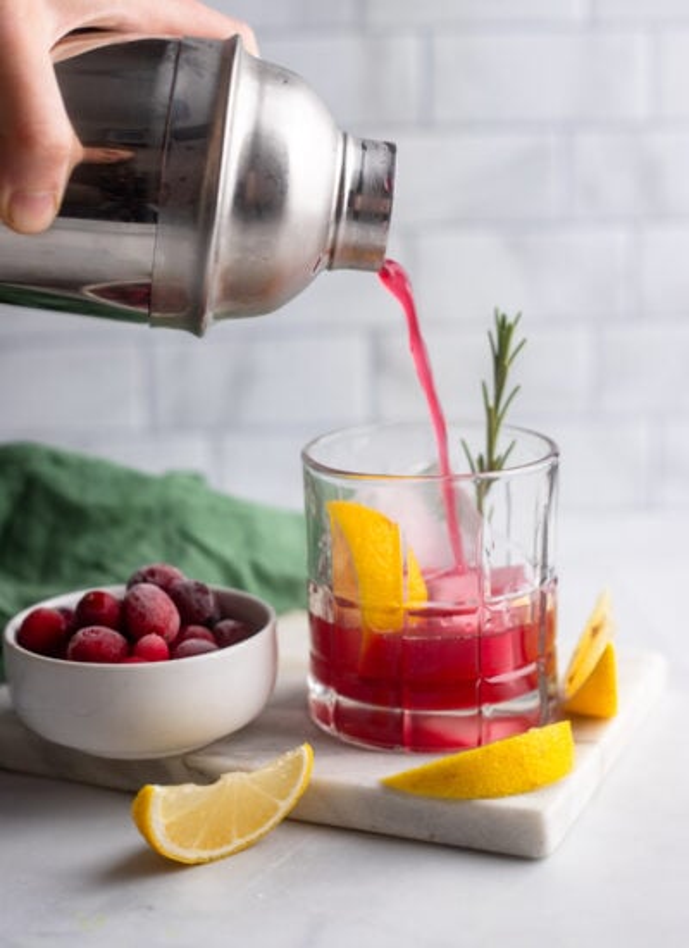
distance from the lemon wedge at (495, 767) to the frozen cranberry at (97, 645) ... 13 cm
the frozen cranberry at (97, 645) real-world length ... 2 cm
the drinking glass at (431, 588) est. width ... 8 cm
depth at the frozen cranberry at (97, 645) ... 72 cm
